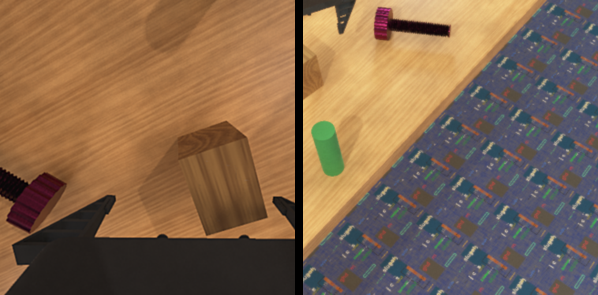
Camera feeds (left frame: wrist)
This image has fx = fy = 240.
Distance from the fingertips to the bolt: 15.2 cm.
